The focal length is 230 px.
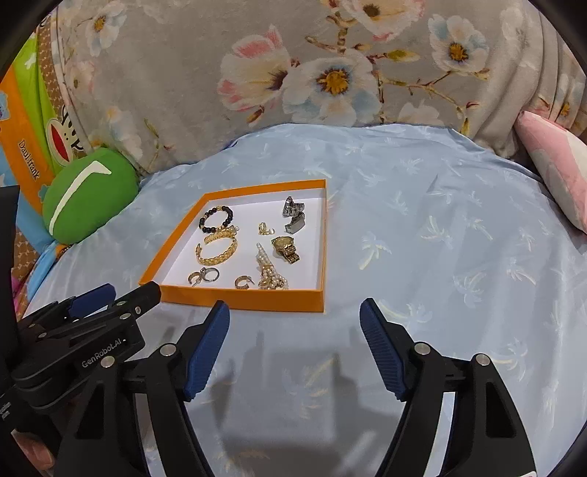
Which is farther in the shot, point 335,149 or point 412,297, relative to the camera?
point 335,149

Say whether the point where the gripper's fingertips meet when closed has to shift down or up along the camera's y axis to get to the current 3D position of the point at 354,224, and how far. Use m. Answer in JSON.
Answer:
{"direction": "up", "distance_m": 0.065}

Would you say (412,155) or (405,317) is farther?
(412,155)

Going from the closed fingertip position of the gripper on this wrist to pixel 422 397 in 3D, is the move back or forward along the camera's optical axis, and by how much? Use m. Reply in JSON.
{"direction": "back", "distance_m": 0.082}

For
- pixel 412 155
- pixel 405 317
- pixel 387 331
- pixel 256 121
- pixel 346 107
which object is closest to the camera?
pixel 387 331

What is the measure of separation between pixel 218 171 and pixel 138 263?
27.1 centimetres

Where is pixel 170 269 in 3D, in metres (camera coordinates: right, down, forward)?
(-0.165, 0.030, 0.270)

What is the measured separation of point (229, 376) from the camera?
158 mm

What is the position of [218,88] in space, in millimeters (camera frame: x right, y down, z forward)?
(-175, -361, 403)

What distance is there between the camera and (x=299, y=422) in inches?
4.91

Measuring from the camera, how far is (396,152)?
1.235ft

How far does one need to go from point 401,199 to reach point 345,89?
29.0 cm

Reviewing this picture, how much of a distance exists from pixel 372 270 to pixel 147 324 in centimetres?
25.4

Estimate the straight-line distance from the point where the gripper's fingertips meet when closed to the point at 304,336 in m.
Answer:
0.063

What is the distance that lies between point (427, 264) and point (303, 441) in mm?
200

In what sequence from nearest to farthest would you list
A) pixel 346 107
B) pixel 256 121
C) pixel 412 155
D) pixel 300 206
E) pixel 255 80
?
pixel 300 206 → pixel 412 155 → pixel 255 80 → pixel 346 107 → pixel 256 121

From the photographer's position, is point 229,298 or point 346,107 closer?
point 229,298

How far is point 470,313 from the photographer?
0.515 ft

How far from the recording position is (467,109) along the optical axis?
354 mm

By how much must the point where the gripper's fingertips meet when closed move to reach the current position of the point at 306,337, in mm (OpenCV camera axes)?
(8, 38, 49)

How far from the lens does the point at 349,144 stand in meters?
0.411

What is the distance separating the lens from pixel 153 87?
1.215ft

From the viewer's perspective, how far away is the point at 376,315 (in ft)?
0.308

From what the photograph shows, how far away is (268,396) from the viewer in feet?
0.469

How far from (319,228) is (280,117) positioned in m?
0.341

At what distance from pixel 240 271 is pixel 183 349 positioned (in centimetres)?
18.0

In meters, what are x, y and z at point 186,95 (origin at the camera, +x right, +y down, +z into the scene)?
(-0.258, -0.360, 0.408)
